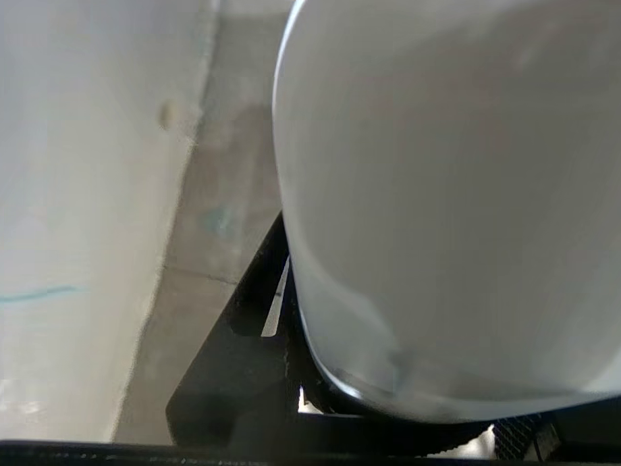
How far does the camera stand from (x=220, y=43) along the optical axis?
0.33 m

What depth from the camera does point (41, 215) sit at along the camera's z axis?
0.22 m

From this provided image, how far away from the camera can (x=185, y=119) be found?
313 millimetres

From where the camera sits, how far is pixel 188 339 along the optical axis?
1.189 ft

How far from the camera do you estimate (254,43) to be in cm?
33.6
